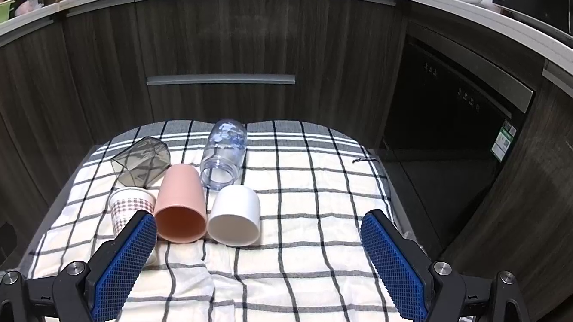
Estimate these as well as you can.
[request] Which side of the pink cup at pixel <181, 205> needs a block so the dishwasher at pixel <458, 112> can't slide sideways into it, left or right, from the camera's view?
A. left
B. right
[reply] B
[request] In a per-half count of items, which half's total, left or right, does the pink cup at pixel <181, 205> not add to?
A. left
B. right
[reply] B
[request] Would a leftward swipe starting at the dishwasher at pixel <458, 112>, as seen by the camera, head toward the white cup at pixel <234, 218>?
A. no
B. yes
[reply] B
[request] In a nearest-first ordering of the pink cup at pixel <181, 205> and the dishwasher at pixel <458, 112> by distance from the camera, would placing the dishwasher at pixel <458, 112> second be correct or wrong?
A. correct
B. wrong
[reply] A
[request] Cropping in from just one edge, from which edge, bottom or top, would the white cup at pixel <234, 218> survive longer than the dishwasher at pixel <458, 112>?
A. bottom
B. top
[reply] B
